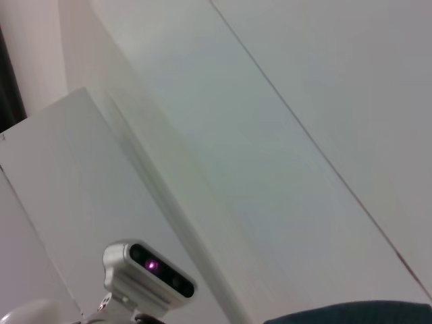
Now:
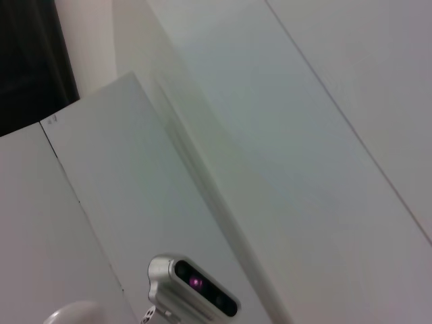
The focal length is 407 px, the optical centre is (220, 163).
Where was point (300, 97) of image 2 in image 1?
[250, 99]
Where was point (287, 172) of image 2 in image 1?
[242, 175]
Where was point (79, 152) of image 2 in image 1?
[29, 171]
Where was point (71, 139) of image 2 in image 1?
[20, 158]
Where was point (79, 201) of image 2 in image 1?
[31, 222]
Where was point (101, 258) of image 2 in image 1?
[56, 280]
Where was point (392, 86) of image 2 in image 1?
[332, 81]
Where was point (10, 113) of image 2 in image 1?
out of view
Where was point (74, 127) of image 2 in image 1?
[23, 145]
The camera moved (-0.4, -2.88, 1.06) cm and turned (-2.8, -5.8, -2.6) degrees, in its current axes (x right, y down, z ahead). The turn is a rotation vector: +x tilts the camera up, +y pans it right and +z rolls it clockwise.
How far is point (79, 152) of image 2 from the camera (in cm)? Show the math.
Match in image 1: (29, 171)
Lens distortion: small
With the camera's turn undone = (29, 171) rotated by (2.8, 5.8, 2.6) degrees = (77, 144)
Shift in y = 144 - 152 = -8 px, too small to triangulate
Depth ≈ 132.1 cm
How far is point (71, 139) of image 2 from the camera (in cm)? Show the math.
Match in image 1: (20, 158)
Lens distortion: small
With the camera's turn undone = (20, 158) rotated by (2.8, 5.8, 2.6) degrees = (69, 131)
Shift in y = 131 - 139 = -8 px, too small to triangulate
Depth ≈ 133.3 cm
